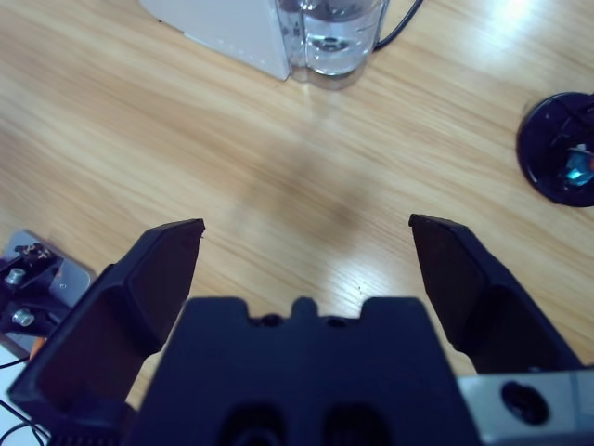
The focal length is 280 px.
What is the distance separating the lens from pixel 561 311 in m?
0.253

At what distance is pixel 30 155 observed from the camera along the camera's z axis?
0.992 feet

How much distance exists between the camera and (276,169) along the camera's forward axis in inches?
11.02

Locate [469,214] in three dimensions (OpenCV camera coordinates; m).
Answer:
(0.158, -0.020, 0.263)

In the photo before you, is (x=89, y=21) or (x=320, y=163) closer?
(x=320, y=163)

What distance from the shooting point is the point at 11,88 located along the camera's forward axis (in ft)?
1.012

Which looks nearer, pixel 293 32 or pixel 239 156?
pixel 293 32

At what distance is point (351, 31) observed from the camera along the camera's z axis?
0.664 feet

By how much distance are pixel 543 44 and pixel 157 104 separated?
40.0cm

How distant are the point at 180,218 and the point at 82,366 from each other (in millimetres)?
241

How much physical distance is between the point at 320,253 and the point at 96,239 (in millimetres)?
239

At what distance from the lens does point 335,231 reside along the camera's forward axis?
0.273 meters

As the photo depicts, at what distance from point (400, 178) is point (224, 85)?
8.09 inches

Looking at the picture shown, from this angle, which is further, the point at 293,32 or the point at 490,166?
the point at 490,166

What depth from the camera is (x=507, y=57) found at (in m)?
0.266

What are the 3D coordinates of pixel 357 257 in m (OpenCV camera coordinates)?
(0.052, 0.022, 0.270)

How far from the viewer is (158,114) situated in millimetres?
292

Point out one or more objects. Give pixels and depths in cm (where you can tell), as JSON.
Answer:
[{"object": "black capsule stand", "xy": [561, 150], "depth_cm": 24.3}, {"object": "water tank", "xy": [335, 32]}]
